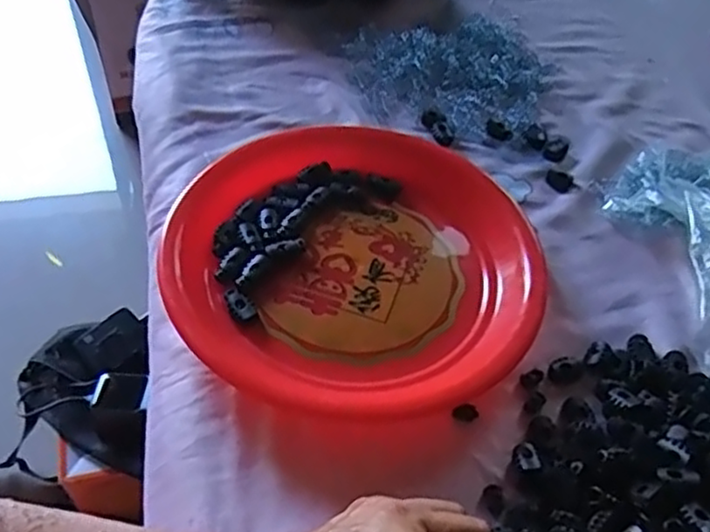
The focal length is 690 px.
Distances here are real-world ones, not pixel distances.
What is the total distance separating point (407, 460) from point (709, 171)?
13.89 inches

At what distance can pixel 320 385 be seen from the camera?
432 mm

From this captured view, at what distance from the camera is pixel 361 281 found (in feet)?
1.590

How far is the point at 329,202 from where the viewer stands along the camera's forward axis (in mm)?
528

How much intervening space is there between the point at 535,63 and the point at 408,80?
0.131 metres

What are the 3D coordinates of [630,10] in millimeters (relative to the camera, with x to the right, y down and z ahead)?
(298, -278, 752)

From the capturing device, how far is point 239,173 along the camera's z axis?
52.7cm

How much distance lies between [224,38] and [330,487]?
44.6 cm

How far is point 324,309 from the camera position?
468 millimetres

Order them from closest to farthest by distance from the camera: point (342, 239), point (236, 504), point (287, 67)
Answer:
point (236, 504) < point (342, 239) < point (287, 67)

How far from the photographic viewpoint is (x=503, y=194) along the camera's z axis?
1.720ft

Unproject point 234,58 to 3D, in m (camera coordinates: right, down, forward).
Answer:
(-0.112, -0.193, 0.645)

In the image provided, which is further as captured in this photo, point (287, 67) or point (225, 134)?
point (287, 67)

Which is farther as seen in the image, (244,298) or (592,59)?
(592,59)

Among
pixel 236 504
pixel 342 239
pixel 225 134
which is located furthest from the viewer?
pixel 225 134

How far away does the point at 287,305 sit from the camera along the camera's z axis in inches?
18.37

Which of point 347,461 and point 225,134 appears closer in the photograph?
point 347,461

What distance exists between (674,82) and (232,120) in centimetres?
42.8

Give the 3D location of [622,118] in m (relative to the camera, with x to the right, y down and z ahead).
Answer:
(0.244, -0.135, 0.632)

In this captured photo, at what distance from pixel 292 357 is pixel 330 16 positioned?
0.415 metres

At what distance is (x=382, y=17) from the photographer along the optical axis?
2.289 feet

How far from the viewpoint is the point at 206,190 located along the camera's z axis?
19.96 inches

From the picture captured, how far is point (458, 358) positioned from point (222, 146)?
26.3 centimetres
